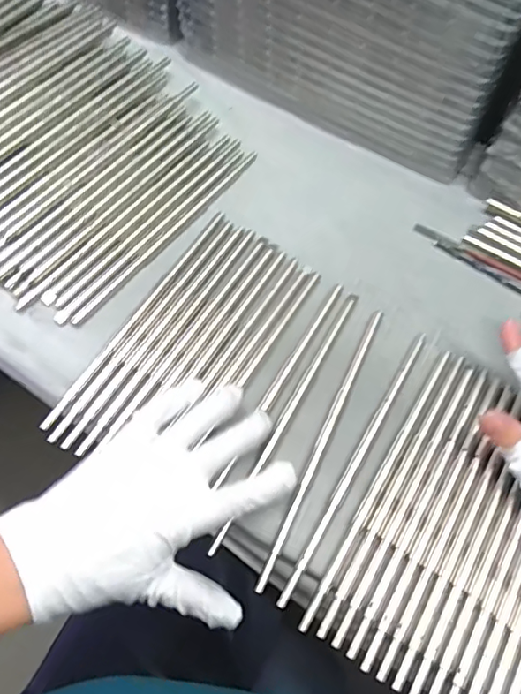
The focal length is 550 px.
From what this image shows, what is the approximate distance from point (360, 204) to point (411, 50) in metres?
0.117

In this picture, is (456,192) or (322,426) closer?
(322,426)

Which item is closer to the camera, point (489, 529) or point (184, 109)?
point (489, 529)

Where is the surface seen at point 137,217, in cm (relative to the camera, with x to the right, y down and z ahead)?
(-9.8, -10.3, 43.7)

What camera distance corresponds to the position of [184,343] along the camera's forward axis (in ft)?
1.299

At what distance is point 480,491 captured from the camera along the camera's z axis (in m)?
0.362

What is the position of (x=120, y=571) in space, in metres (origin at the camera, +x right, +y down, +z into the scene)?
(-0.076, 0.123, 0.299)

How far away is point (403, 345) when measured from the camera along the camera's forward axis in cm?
40.6

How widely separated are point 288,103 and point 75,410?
331 millimetres

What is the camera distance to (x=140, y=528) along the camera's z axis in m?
0.308

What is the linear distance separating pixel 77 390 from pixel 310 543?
7.32 inches

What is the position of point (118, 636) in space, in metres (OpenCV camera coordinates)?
(-0.104, 0.212, 0.401)

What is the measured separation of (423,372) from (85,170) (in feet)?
1.003

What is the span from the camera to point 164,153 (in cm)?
46.0

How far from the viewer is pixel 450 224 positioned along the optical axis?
456mm

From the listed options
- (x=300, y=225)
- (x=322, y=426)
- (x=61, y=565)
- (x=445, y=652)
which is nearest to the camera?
(x=61, y=565)

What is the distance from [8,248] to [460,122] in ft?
1.193

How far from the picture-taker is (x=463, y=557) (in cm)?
34.4

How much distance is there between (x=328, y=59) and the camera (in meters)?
0.446

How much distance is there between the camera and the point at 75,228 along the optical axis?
0.423 meters

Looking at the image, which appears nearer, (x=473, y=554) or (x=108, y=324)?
(x=473, y=554)

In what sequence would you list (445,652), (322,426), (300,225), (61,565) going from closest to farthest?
(61,565) < (445,652) < (322,426) < (300,225)

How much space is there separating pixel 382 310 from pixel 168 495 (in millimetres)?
211
